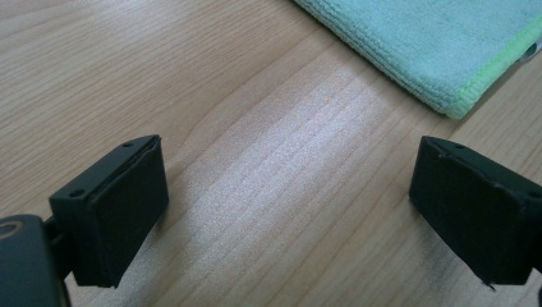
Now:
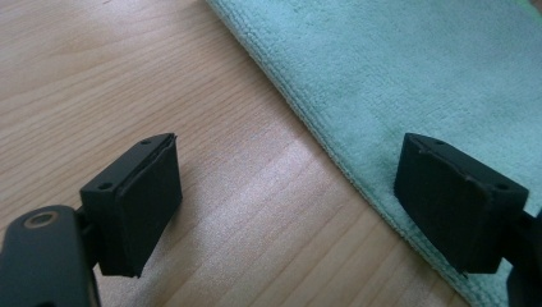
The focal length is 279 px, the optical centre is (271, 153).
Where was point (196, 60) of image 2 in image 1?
out of view
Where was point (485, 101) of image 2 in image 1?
out of view
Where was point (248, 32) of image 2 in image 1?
out of view
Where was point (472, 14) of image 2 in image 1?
out of view
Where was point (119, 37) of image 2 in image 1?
out of view
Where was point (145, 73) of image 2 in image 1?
out of view
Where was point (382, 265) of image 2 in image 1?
[397, 110]
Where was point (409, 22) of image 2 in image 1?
out of view
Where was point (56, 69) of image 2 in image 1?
out of view
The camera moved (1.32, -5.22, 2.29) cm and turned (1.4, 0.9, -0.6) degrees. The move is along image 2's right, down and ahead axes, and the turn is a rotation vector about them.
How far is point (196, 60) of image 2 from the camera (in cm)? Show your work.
Same point in image 1: out of view, so can't triangulate
Depth by eye ≈ 12.8 cm
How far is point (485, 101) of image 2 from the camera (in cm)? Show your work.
Same point in image 1: out of view, so can't triangulate
Depth by eye ≈ 10.9 cm
